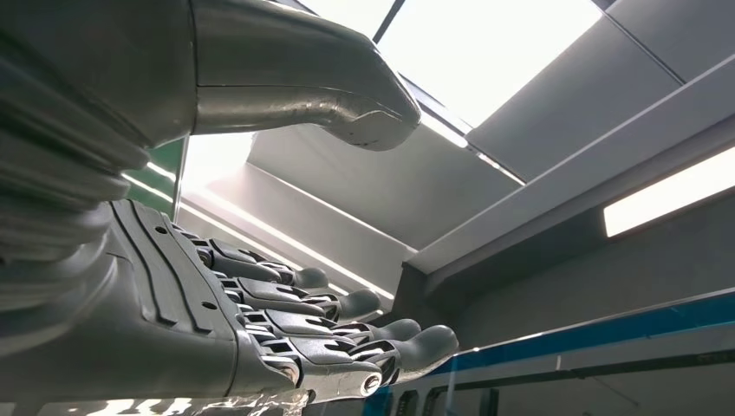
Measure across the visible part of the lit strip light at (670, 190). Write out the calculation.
Actual size ≈ 14.7 cm
Endpoints: (665, 178), (678, 208)
Size in the image = √((678 - 665)² + (208 - 178)²) = 33 px
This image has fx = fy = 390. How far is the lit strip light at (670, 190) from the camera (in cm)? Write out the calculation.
Distance from the camera = focal length × actual size / size in the image = 390 × 14.7 / 33 = 173.7 cm
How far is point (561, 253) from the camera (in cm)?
342.6
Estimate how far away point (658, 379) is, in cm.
228.2
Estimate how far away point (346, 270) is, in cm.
443.5
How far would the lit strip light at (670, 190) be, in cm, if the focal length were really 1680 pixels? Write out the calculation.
Distance from the camera = focal length × actual size / size in the image = 1680 × 14.7 / 33 = 748.4 cm
